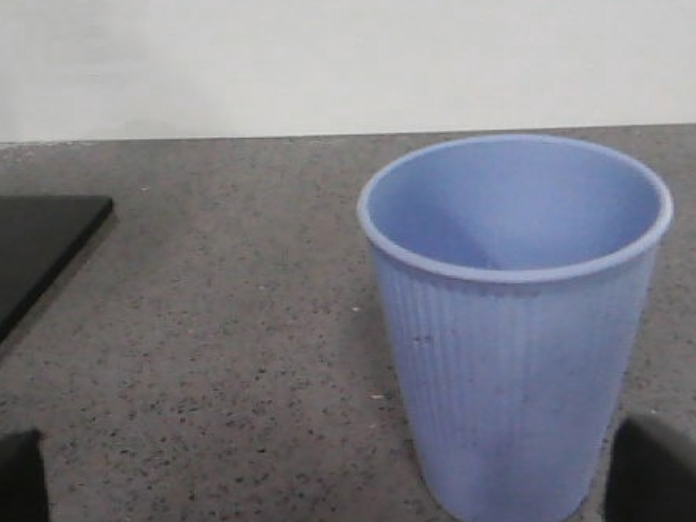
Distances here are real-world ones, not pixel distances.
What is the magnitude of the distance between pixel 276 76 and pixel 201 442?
0.285 meters

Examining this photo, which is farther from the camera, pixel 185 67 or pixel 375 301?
pixel 185 67

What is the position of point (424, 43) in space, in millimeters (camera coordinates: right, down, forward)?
(47, -132, 475)

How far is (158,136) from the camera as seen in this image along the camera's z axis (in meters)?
0.546

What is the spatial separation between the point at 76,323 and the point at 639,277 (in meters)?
0.268

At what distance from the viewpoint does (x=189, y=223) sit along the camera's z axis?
1.447 feet

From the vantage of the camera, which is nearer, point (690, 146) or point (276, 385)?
point (276, 385)

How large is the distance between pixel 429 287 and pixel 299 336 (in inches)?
6.34

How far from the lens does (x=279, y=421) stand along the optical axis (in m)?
0.297

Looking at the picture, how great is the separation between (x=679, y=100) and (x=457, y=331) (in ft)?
1.139

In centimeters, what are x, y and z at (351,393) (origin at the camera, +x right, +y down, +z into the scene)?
(0.2, 5.2, 30.6)

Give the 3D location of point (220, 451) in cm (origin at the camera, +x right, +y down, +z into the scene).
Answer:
(-4.7, 7.1, 28.6)

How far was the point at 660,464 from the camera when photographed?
0.328ft

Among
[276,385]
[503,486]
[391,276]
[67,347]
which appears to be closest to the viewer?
[391,276]

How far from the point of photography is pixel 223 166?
49.6cm

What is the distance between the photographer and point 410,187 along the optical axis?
238 millimetres

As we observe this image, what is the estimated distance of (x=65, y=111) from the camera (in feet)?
1.790

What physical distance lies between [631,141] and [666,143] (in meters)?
0.019

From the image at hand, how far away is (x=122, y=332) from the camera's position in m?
0.357

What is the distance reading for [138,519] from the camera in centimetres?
26.2

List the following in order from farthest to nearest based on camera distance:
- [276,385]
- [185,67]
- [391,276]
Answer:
[185,67]
[276,385]
[391,276]

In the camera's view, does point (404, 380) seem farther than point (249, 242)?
No

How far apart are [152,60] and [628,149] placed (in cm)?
30.5
